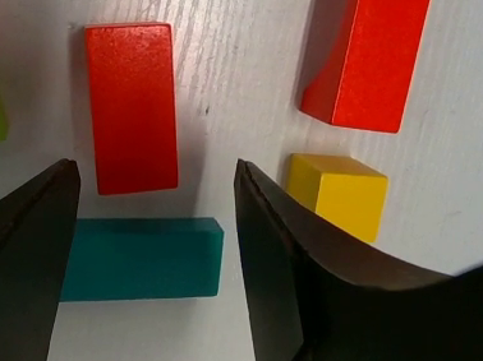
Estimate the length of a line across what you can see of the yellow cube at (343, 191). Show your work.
Real span: about 3.6 cm
Opposite edges: (287, 162), (382, 212)
Apparent span = sqrt((382 - 287)^2 + (212 - 162)^2) = 107 px
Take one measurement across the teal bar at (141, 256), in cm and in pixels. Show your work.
Real span: about 2.7 cm
Opposite edges: (141, 219), (142, 299)
Apparent span = sqrt((142 - 141)^2 + (299 - 219)^2) = 80 px
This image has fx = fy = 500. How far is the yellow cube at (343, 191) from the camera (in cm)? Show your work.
Depth = focal length * real span / apparent span = 500 * 3.6 / 107 = 16.8 cm
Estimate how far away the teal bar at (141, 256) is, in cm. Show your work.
Depth = focal length * real span / apparent span = 500 * 2.7 / 80 = 16.9 cm
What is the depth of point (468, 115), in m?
0.196
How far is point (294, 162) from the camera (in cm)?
18.2
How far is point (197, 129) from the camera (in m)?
0.176
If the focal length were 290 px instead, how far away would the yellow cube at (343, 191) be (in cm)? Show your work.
Depth = focal length * real span / apparent span = 290 * 3.6 / 107 = 9.8 cm
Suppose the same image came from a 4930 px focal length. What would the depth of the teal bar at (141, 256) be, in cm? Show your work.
Depth = focal length * real span / apparent span = 4930 * 2.7 / 80 = 166.4 cm
